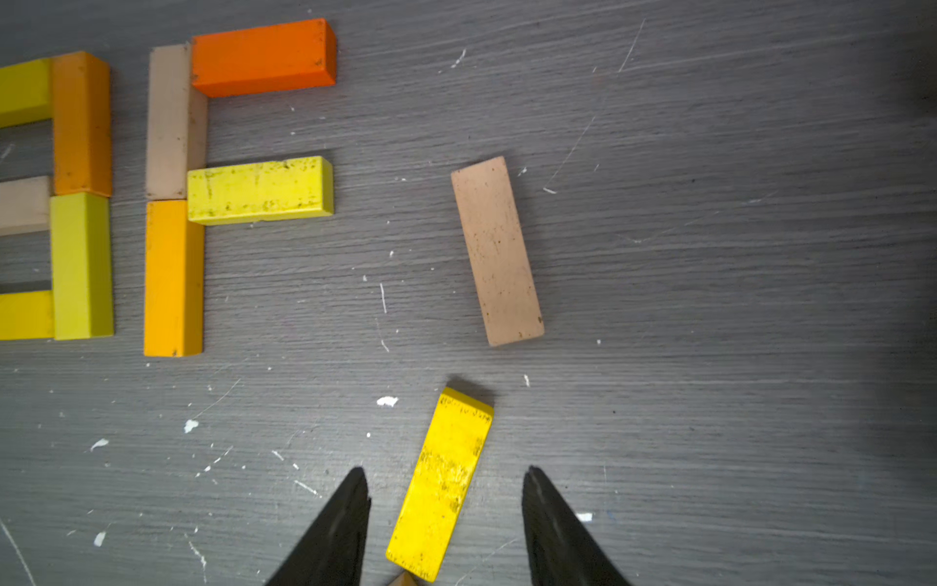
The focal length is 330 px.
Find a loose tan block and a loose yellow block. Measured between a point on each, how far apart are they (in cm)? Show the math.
Loose tan block: pixel (497, 252), depth ≈ 17.1 cm
Loose yellow block: pixel (459, 431), depth ≈ 17.4 cm
Gap in the image plane ≈ 9.1 cm
Depth gap = 17.4 − 17.1 = 0.3 cm
Straight-line distance = √(gap in the image plane² + depth gap²) = √(9.1² + 0.3²) = 9.1 cm
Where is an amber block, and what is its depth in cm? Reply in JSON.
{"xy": [173, 280], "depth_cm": 20.7}
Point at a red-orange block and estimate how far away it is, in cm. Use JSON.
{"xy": [264, 56], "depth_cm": 19.8}
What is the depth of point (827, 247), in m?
0.16
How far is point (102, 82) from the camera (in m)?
0.23
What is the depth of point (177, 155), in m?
0.21
